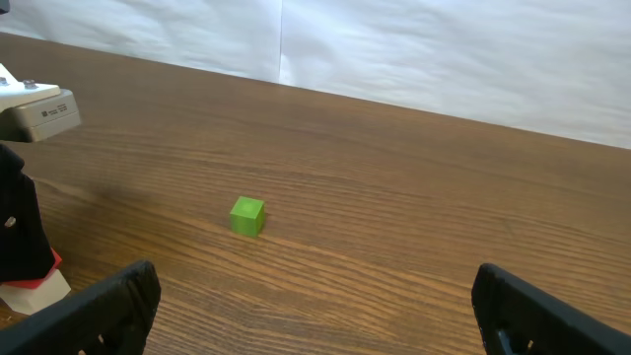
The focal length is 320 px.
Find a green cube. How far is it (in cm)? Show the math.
Position in the image: (248, 210)
Opposite edges: (243, 234), (251, 198)
Apparent span = sqrt((251 - 243)^2 + (234 - 198)^2) = 37 px
True span ≈ 3.7 cm
Depth = focal length * true span / apparent span = 320 * 3.7 / 37 = 32.0 cm
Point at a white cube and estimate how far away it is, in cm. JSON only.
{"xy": [27, 301], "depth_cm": 22.5}
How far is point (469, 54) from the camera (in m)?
0.539
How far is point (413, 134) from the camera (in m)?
0.534
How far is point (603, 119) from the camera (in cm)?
55.1
